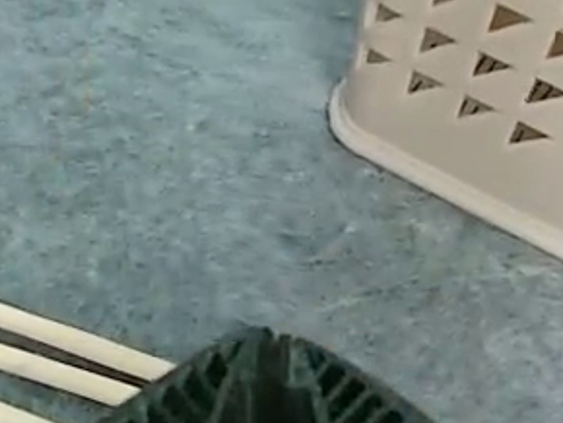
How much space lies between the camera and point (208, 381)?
0.401ft

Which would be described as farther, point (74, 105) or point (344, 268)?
point (74, 105)

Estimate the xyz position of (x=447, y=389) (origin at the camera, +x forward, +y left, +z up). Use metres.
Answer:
(0.216, -0.041, -0.044)

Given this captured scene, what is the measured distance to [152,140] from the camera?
0.256 m

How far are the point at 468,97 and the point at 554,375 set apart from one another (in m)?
0.075

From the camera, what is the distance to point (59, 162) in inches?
9.74

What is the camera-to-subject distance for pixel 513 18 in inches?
8.01

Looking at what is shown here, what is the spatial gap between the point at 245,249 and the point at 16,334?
6.1 cm

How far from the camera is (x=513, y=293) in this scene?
0.236 metres

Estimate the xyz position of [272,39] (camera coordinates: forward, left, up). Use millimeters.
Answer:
(290, 3, 57)

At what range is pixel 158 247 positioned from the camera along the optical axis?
0.763 feet

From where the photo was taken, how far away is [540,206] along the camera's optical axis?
0.239m

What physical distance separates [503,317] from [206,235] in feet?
0.270

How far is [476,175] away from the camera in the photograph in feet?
0.803

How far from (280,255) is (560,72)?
0.282 ft

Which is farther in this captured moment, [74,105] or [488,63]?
[74,105]

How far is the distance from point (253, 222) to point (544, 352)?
8.5 cm

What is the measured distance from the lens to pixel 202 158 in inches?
9.98

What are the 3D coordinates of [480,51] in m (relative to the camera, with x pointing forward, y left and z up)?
(0.215, -0.050, 0.040)

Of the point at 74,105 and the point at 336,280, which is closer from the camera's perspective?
the point at 336,280
